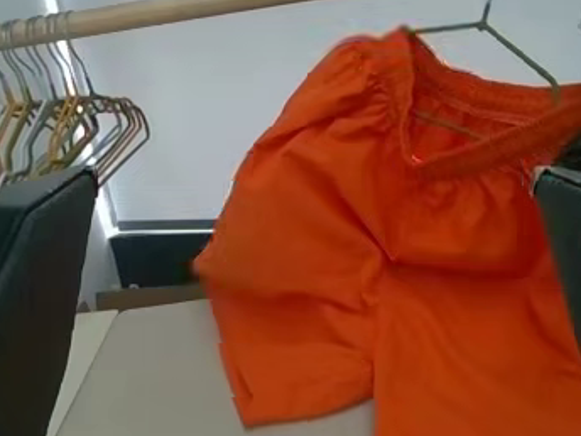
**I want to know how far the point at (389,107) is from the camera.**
22.2 inches.

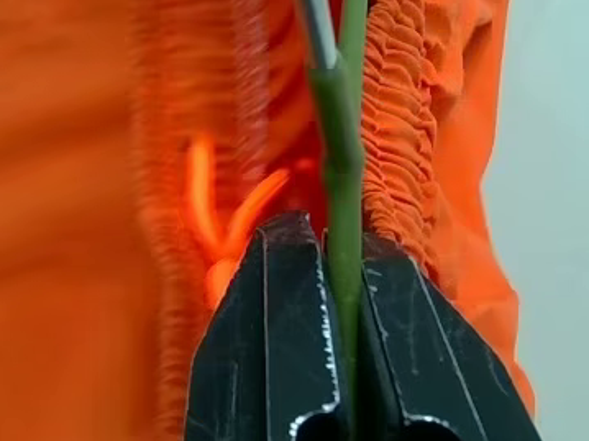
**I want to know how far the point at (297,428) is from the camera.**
2.3 inches.

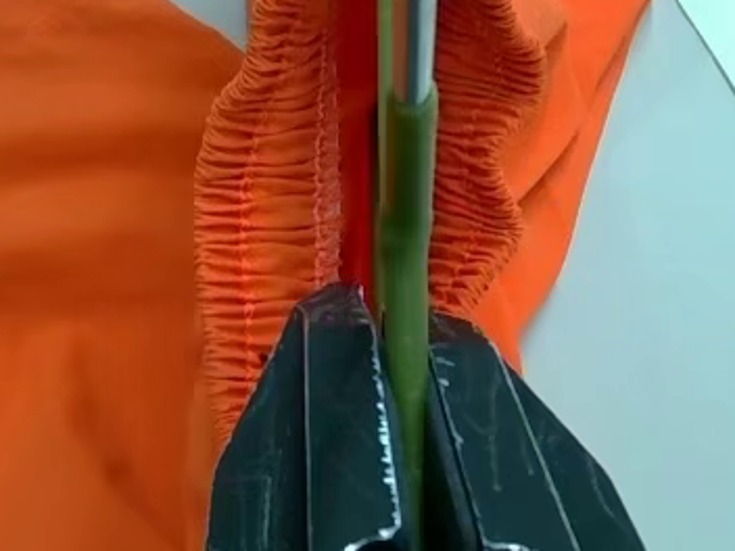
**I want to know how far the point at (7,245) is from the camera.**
8.2 inches.

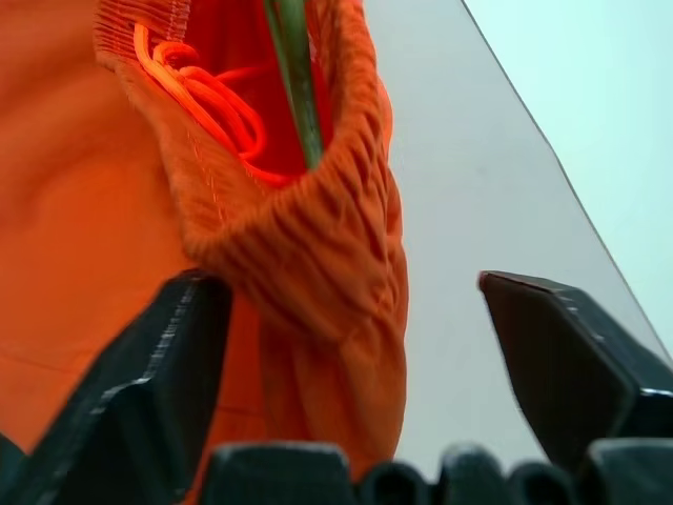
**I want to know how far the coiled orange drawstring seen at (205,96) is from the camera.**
5.4 inches.

